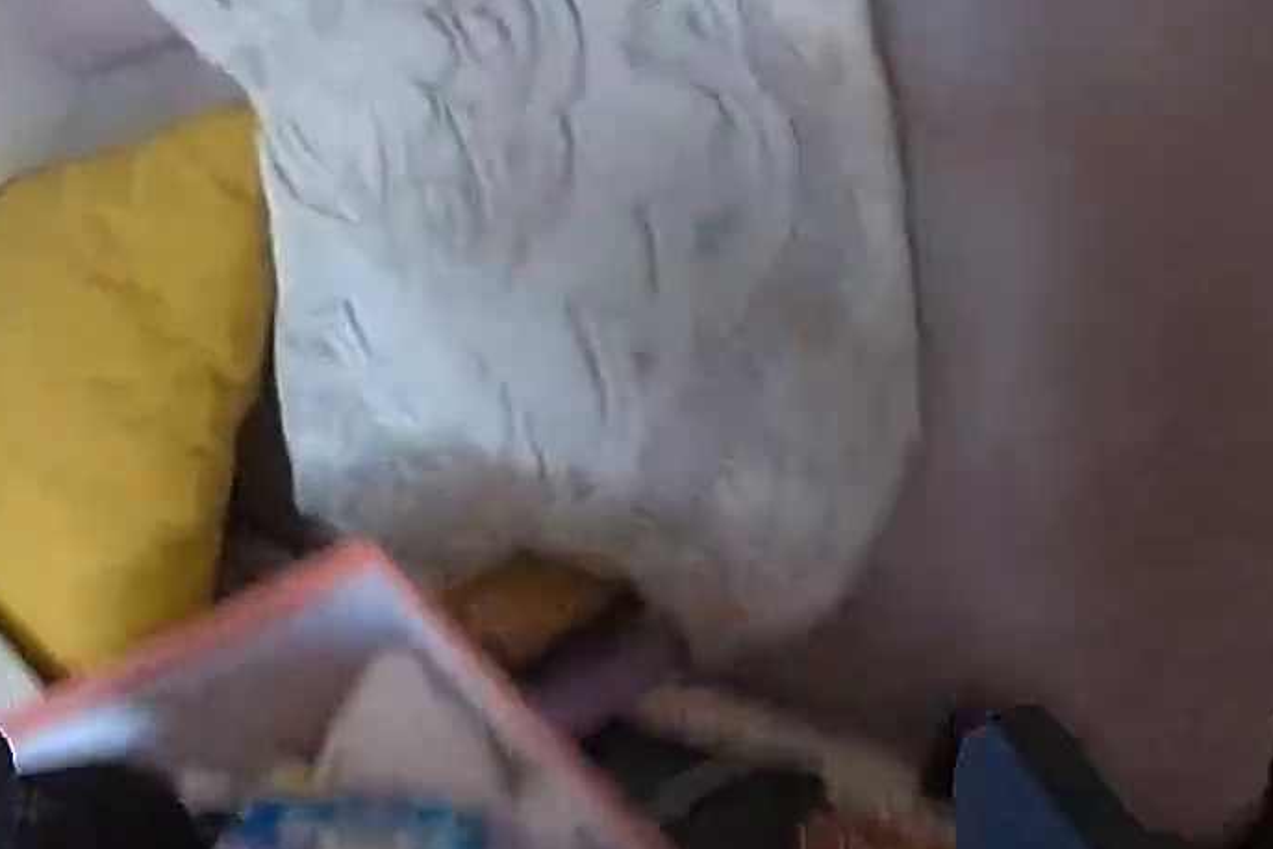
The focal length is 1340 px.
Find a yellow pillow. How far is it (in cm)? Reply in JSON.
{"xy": [95, 362], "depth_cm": 73.7}
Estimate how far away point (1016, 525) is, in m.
0.502
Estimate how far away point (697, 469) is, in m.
0.557
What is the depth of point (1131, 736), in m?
0.509
